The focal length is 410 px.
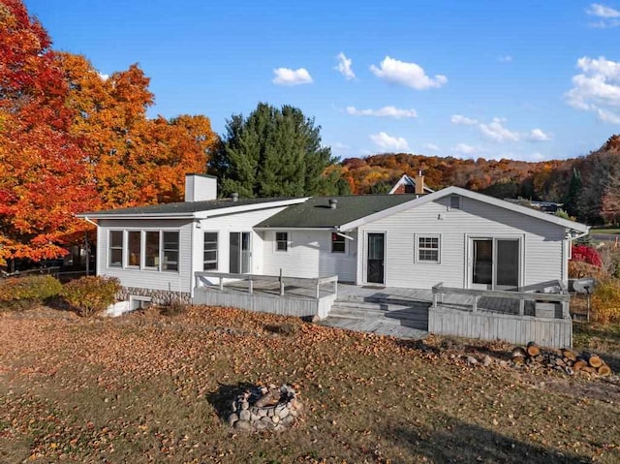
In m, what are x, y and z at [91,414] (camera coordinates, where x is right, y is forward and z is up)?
(-3.64, 6.90, -3.04)

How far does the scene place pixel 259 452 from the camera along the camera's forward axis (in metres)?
5.59

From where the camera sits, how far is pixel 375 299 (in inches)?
514

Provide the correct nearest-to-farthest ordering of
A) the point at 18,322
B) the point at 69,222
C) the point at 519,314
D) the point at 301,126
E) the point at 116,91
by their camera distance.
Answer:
1. the point at 519,314
2. the point at 18,322
3. the point at 69,222
4. the point at 116,91
5. the point at 301,126

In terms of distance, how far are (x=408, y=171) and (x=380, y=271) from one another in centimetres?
5307

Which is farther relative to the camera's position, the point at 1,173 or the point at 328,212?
the point at 328,212

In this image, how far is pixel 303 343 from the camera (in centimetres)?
1006

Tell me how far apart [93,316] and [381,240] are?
10645 mm

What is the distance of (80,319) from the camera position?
14203 millimetres

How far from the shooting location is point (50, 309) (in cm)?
1571

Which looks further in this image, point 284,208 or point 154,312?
point 284,208

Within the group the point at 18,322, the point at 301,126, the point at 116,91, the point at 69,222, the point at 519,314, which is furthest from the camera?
the point at 301,126

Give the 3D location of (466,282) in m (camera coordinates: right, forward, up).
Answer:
(5.30, 14.03, -1.71)

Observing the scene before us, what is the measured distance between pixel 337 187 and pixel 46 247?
25.1m

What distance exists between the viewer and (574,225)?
40.1 ft

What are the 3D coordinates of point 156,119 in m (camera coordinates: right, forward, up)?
(-9.25, 24.94, 6.77)

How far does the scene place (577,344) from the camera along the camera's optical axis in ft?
32.0

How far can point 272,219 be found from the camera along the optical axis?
18.4 m

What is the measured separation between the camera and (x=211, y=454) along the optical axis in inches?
220

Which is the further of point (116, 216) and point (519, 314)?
point (116, 216)

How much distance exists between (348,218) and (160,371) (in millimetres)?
10324

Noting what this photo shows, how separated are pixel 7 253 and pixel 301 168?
66.9 ft

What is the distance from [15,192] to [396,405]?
14.7 meters
